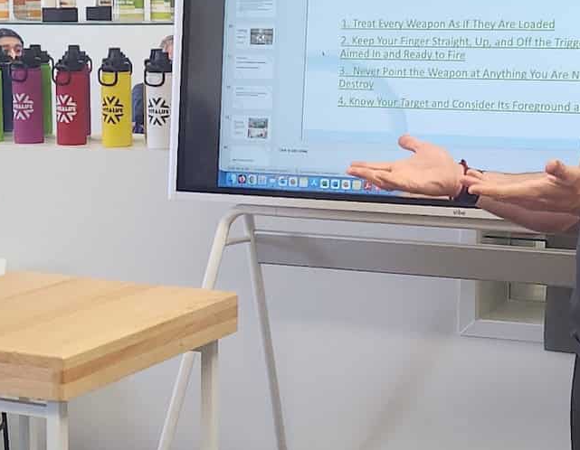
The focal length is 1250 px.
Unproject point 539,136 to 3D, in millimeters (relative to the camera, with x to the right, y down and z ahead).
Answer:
(427, -151, 2167)

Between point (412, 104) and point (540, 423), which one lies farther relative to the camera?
point (540, 423)

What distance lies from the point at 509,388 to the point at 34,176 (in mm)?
1195

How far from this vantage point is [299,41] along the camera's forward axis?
2295mm

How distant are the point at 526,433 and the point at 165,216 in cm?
93

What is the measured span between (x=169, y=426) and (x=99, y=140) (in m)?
0.85

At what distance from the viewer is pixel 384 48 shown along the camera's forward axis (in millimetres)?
2252

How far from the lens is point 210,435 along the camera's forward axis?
1934 millimetres

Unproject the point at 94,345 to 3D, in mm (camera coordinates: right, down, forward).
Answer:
(-252, 156, 1602)

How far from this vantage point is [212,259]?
7.81 ft

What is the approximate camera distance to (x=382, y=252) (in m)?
2.41

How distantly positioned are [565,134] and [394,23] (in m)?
0.36

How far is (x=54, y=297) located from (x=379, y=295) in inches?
39.6

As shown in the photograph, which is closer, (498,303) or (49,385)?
(49,385)

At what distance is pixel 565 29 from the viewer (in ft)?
7.03

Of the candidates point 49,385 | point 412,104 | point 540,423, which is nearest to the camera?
point 49,385

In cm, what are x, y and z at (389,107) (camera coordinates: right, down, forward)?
(18, -21, 226)

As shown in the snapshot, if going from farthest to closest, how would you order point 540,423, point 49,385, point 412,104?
point 540,423 → point 412,104 → point 49,385

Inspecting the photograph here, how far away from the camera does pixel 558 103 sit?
84.7 inches

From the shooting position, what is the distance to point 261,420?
2.87m

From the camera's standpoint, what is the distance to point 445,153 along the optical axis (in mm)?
1913

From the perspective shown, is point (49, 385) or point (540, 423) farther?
point (540, 423)

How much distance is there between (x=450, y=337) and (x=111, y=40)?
40.7 inches
